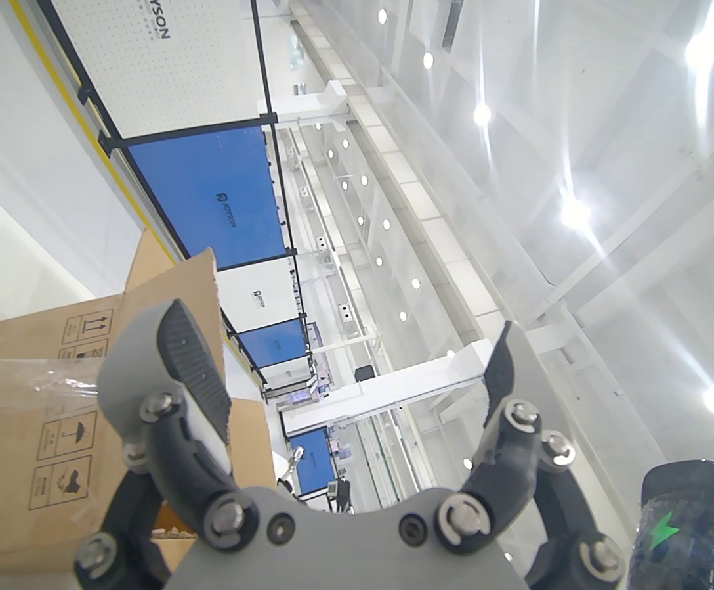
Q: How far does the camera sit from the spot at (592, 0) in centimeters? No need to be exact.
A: 371 cm
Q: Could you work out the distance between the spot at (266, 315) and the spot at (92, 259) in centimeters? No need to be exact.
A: 267 cm
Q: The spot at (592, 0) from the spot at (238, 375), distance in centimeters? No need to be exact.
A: 678 cm
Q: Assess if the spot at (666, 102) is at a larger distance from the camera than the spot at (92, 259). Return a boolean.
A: true
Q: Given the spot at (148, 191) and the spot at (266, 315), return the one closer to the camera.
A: the spot at (148, 191)
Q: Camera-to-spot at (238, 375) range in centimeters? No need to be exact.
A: 435 cm
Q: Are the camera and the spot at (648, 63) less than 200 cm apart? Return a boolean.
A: false
